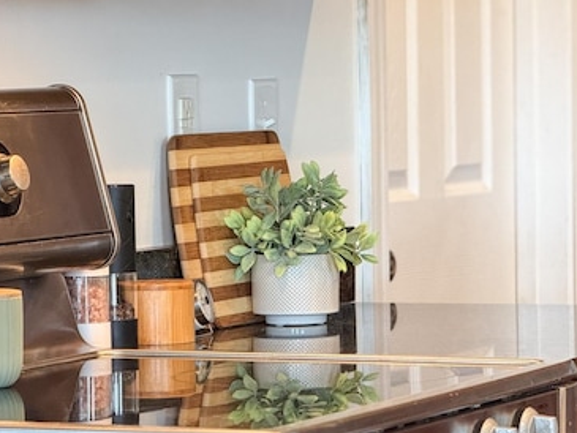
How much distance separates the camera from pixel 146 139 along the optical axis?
99.5 inches

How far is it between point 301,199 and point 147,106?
0.82ft

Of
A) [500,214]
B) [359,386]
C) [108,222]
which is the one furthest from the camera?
[500,214]

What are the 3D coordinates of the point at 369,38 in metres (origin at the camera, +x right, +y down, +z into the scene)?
(0.13, -0.29, 2.97)

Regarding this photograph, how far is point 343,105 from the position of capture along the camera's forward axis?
295cm

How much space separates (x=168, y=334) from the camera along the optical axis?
236 cm

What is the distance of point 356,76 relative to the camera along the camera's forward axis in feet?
9.74

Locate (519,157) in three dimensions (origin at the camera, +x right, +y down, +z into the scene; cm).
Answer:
(46, -12, 359)

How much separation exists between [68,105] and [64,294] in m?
0.24

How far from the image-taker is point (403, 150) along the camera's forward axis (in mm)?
3206

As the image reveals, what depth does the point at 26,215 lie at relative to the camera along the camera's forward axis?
2.17 m

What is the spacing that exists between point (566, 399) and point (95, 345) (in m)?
0.59

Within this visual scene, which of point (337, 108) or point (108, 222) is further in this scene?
point (337, 108)

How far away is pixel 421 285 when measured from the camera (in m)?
3.25

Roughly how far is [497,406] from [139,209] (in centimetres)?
73

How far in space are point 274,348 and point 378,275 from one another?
2.49 ft

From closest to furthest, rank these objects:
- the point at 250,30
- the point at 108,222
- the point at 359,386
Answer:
1. the point at 359,386
2. the point at 108,222
3. the point at 250,30

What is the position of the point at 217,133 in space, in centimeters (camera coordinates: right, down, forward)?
(-10, -12, 264)

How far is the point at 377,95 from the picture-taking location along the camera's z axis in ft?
9.81

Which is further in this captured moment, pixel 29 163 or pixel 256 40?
pixel 256 40

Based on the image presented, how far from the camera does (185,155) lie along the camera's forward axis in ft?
8.36

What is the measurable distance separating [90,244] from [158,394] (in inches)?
14.8

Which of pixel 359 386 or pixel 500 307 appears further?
pixel 500 307
